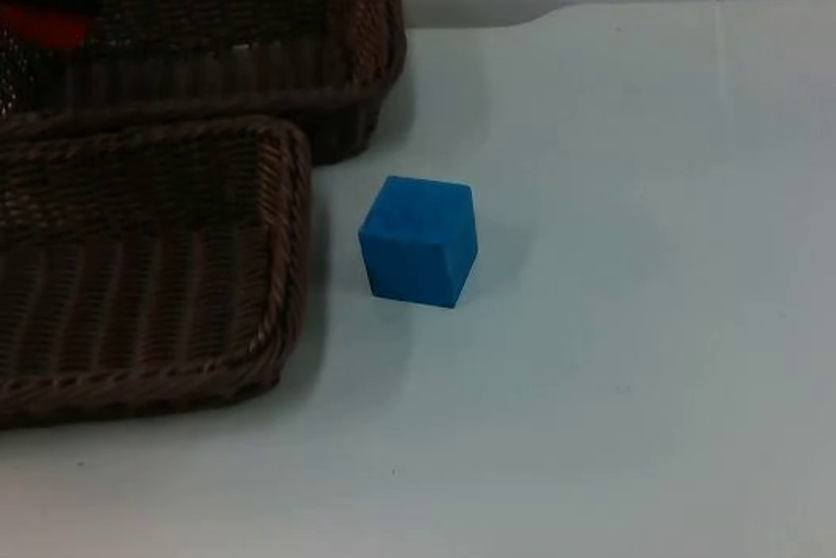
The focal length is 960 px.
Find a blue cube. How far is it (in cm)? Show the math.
Pixel: (417, 233)
Edges: (410, 300), (427, 181)
Apparent span = √((427 − 410)² + (300 − 181)²) = 120 px
Physical span ≈ 6.6 cm
Depth = focal length × physical span ÷ apparent span = 960 × 6.6 ÷ 120 = 52.8 cm
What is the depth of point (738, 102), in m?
0.639
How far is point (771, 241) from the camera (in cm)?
55.3
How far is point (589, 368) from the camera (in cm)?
50.3
